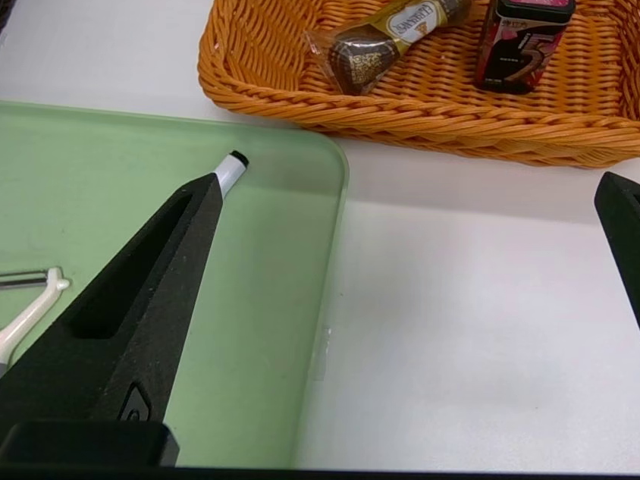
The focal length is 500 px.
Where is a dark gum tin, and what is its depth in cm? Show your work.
Position in the image: (525, 20)
Edges: (486, 16), (562, 32)
Span in the image = sqrt((562 - 486)**2 + (32 - 16)**2) = 78 px
Actual span ~ 4.5 cm
Distance from the camera = focal length * actual span / span in the image = 500 * 4.5 / 78 = 28.8 cm
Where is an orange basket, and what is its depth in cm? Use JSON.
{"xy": [481, 123], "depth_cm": 25.0}
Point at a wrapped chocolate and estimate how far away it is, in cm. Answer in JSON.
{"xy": [387, 32], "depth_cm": 32.5}
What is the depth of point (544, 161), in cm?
32.9
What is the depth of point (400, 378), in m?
0.29
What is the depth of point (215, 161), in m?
0.35
